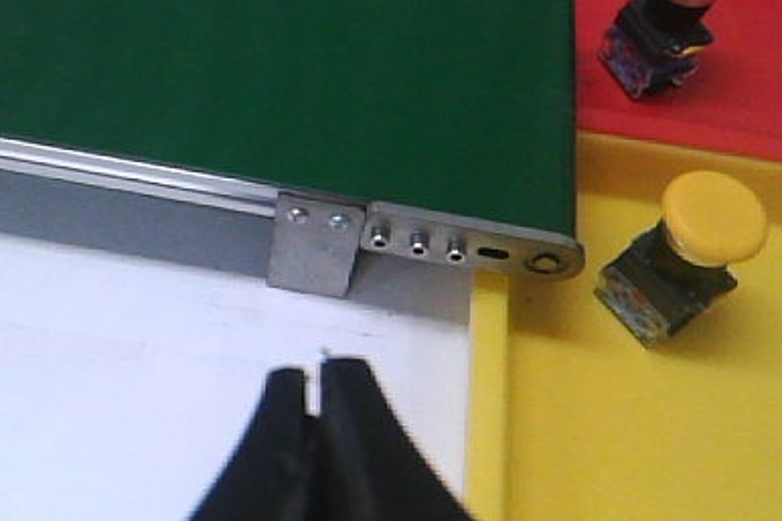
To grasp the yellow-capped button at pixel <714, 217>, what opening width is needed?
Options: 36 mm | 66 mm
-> 36 mm
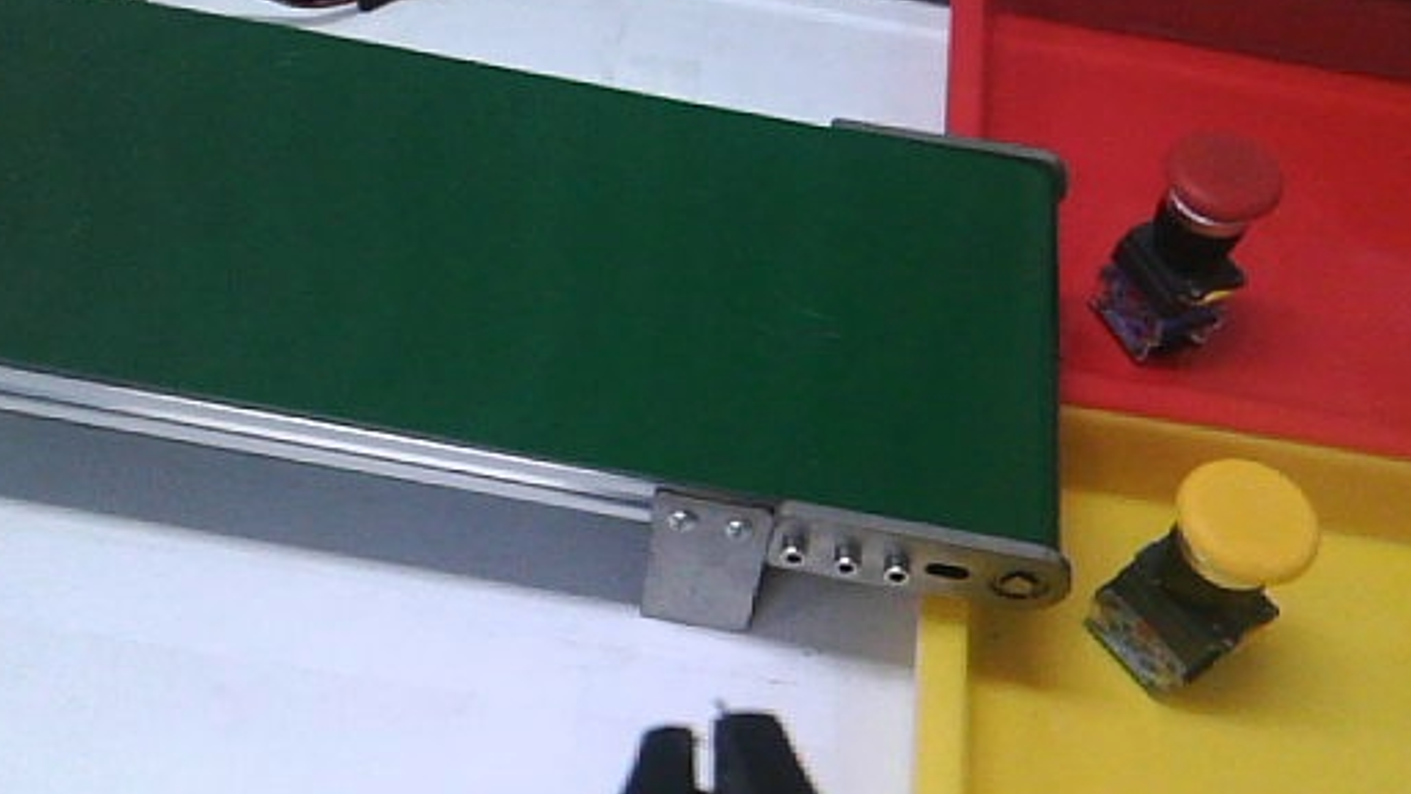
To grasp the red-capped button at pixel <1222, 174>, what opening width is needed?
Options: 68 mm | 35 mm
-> 35 mm
